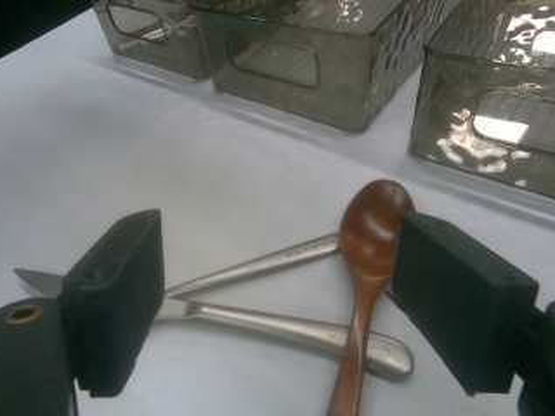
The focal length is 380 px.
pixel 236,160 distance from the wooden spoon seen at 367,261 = 129 mm.
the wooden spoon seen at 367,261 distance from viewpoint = 204 mm.
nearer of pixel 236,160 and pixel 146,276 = Pixel 146,276.
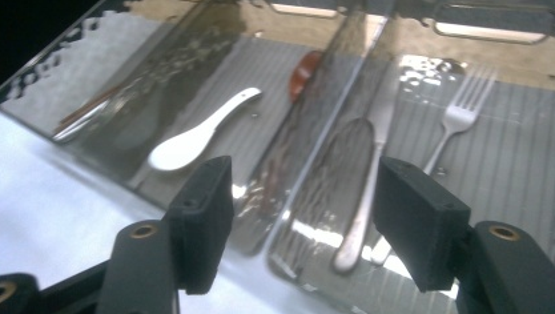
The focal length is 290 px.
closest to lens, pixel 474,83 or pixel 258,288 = Pixel 258,288.
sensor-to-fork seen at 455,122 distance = 254 mm.
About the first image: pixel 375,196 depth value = 221 mm.
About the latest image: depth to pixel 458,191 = 224 mm.
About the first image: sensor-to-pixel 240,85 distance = 322 mm.
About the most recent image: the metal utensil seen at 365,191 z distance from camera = 239 mm.
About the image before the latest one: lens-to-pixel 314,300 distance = 206 mm.
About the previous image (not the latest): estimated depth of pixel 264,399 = 177 mm.
